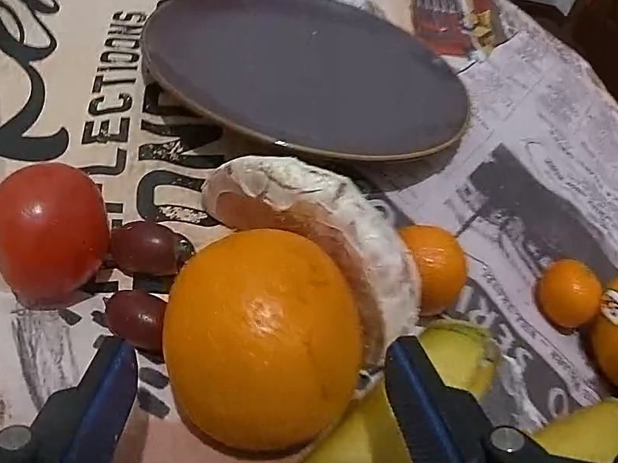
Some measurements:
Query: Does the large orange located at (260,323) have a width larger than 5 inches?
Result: no
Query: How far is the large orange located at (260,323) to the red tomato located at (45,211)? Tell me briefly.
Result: Best guess: 3.3 inches.
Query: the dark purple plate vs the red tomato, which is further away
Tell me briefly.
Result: The dark purple plate is further away.
